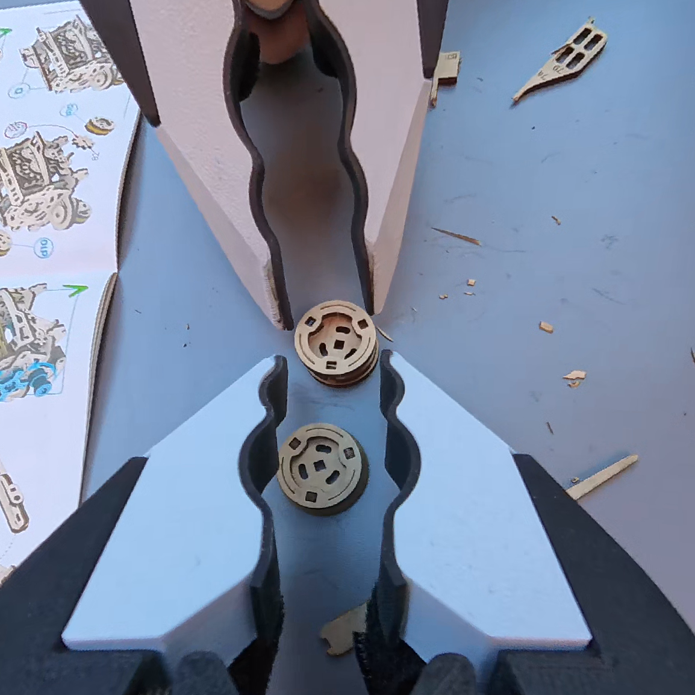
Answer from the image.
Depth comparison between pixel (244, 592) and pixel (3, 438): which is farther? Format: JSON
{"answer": "pixel (3, 438)"}

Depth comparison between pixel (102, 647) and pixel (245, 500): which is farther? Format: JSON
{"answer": "pixel (245, 500)"}

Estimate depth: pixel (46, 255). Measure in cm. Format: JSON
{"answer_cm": 19.2}

